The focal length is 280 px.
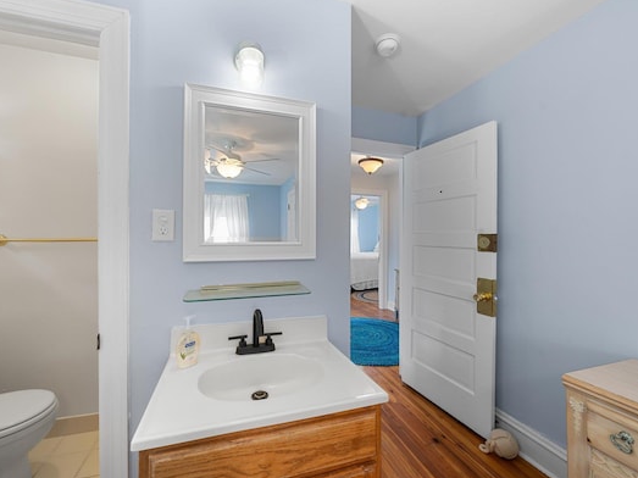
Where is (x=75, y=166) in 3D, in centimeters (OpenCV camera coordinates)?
(-160, -48, 175)

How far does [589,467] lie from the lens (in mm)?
1092

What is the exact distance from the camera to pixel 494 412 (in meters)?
1.82

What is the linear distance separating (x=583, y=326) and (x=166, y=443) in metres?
1.82

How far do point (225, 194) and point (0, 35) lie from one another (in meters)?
1.82

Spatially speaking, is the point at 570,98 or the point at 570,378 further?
the point at 570,98

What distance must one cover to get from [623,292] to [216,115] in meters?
1.91

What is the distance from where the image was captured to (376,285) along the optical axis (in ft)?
22.8

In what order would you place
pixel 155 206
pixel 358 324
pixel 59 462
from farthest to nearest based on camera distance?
pixel 358 324 > pixel 59 462 > pixel 155 206

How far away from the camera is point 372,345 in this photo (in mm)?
3328

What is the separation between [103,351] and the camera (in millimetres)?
986

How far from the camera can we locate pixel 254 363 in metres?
1.07

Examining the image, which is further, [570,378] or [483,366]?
[483,366]

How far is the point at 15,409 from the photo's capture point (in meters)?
1.30

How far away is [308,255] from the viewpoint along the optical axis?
125cm

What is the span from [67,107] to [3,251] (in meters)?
0.98

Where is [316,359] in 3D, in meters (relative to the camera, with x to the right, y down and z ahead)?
(-0.01, 0.45, 1.08)

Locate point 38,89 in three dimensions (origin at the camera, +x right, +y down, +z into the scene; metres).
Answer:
(-1.77, -0.94, 1.66)

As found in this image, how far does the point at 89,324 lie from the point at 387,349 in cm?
278

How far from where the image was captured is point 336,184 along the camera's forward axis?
1301mm

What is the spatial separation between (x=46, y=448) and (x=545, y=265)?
121 inches

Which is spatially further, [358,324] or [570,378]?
[358,324]

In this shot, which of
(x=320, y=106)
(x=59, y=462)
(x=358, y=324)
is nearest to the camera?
(x=320, y=106)
